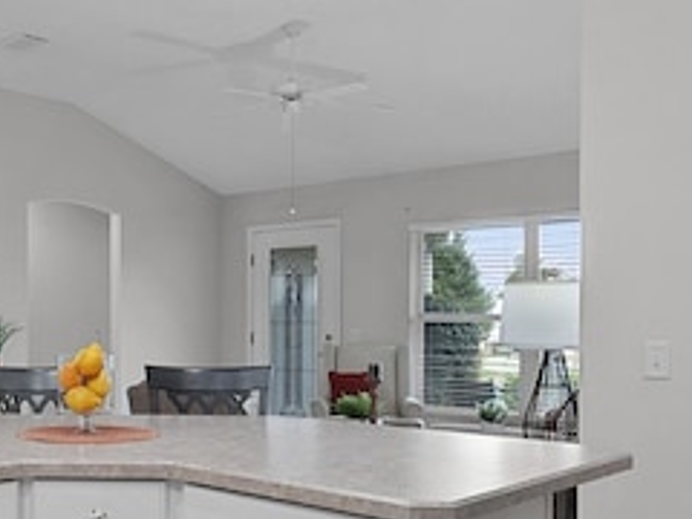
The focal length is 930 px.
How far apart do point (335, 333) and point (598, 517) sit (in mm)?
4690

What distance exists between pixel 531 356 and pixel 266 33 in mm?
3113

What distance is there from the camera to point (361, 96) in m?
6.32

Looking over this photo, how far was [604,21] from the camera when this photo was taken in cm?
339

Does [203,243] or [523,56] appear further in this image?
[203,243]

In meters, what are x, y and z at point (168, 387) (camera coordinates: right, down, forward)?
(-0.69, 0.50, 3.52)

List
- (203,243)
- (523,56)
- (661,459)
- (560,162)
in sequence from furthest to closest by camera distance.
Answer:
1. (203,243)
2. (560,162)
3. (523,56)
4. (661,459)

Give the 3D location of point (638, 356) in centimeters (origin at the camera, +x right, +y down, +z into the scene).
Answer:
(91, 32, 324)

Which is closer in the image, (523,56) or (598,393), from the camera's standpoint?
(598,393)

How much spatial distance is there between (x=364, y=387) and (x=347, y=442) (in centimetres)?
362

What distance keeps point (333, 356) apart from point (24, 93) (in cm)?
307

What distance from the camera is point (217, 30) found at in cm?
535

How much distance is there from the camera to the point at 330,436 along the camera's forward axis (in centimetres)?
234

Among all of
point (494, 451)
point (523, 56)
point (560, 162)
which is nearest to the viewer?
point (494, 451)

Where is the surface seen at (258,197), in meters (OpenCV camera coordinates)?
(-0.81, -0.54, 8.33)

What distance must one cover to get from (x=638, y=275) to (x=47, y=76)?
14.1 ft

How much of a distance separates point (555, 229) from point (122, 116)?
3.25 m

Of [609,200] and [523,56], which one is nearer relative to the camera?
[609,200]

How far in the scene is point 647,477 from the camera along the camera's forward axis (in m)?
3.19

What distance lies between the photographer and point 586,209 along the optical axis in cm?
337

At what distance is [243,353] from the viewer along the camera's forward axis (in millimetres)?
8262

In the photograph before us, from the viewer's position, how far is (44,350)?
26.8 ft

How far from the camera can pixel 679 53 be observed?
3242mm
